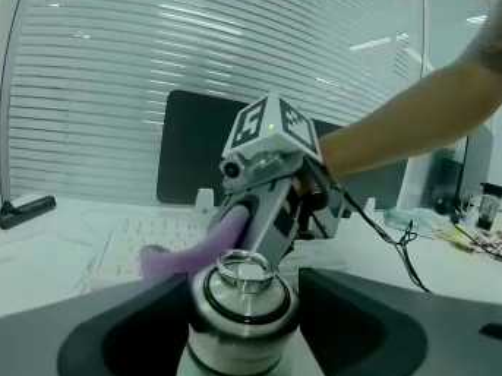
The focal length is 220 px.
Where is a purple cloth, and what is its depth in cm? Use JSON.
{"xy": [161, 264], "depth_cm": 13.2}
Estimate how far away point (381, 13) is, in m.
0.593
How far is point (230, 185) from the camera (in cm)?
23.9
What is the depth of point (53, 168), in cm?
39.6
